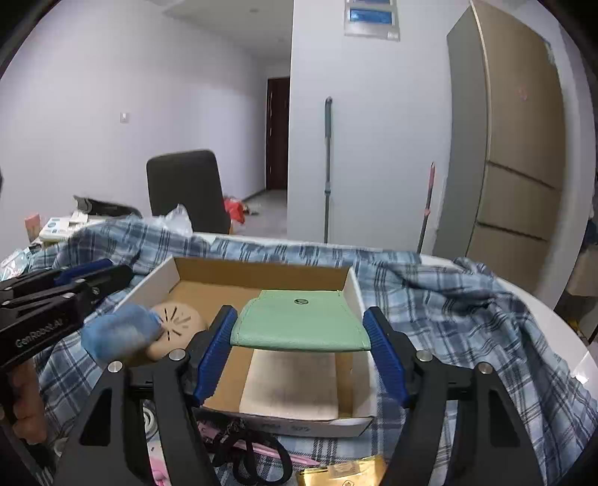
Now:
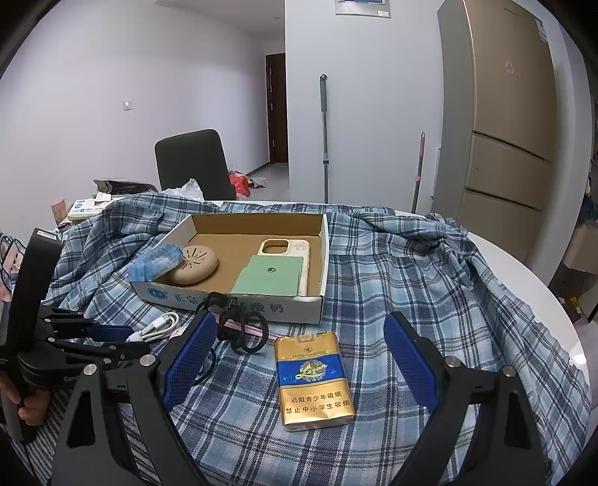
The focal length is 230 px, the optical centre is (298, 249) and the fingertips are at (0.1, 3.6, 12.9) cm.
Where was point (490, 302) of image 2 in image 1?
[542, 372]
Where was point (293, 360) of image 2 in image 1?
out of view
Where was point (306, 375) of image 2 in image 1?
out of view
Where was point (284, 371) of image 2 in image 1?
out of view
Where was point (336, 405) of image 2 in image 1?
out of view
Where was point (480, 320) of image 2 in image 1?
[533, 396]
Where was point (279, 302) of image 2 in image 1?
[305, 425]
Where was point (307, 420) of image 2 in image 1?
out of view
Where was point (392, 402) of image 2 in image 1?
out of view
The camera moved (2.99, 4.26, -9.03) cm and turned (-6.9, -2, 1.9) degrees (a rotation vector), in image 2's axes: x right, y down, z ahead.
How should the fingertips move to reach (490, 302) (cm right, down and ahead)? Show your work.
Same point in image 1: (542, 372)
Lens distortion: too large to triangulate
Depth ≈ 19.1 cm
Right of the camera ≈ 22.3 cm
Down from the camera ≈ 6.1 cm
From the fingertips = (right, down, depth) - fingertips = (22.3, 6.1, 19.1) - (0.1, 3.6, 12.9) = (22.2, 2.5, 6.2) cm
If I closed now, would that point be between the fingertips? no
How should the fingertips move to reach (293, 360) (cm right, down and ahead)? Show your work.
Same point in image 1: out of view, so can't triangulate
Depth ≈ 17.7 cm
Right of the camera ≈ -0.4 cm
Down from the camera ≈ 9.3 cm
From the fingertips = (right, down, depth) - fingertips = (-0.4, 9.3, 17.7) - (0.1, 3.6, 12.9) = (-0.5, 5.7, 4.8) cm
If I closed now, would that point be between the fingertips? no
